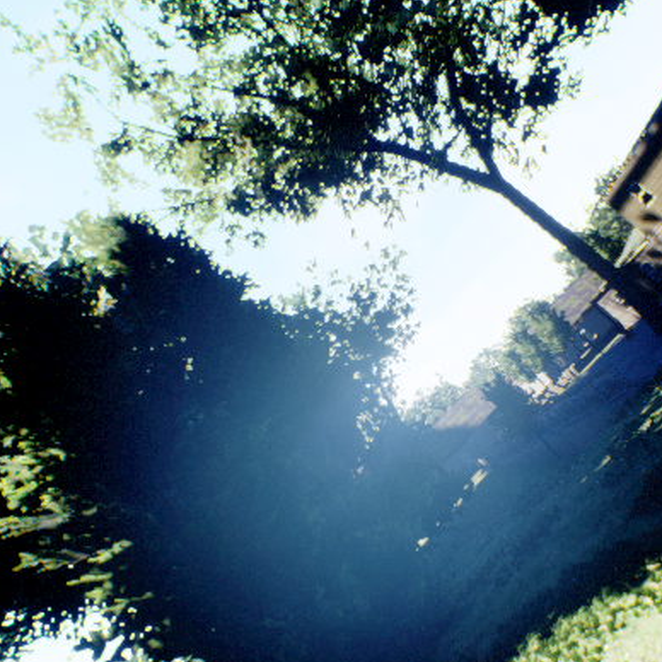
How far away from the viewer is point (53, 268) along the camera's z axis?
4620cm

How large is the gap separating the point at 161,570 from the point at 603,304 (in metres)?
37.8

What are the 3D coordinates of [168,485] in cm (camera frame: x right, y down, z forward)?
(-392, 387, 1389)

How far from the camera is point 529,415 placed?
933 inches

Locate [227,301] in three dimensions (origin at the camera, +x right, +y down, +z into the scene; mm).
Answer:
(-4751, -1290, 27319)

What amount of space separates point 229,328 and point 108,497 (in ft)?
53.8

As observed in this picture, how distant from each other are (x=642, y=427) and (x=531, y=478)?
15.6m

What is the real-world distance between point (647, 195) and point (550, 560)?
1215 inches

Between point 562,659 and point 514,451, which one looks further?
point 514,451

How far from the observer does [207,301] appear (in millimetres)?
27116

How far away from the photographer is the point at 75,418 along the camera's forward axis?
40.6 ft

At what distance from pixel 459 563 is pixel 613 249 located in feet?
128

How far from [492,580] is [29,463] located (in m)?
10.8

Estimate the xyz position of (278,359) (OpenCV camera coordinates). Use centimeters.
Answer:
(-250, 157, 2861)

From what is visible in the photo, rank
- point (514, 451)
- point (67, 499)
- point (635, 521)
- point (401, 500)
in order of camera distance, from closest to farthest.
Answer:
point (635, 521) < point (67, 499) < point (401, 500) < point (514, 451)

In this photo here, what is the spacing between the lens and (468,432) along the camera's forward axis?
63.9 meters

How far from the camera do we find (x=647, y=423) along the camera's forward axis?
10566 millimetres

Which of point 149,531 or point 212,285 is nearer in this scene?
point 149,531

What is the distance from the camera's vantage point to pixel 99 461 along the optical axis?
44.6 feet

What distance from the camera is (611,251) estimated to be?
49.9m

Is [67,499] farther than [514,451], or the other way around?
[514,451]

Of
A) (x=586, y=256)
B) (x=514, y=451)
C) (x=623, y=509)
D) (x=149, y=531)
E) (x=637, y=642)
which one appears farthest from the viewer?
(x=514, y=451)

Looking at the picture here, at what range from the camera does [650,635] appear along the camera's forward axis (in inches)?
171
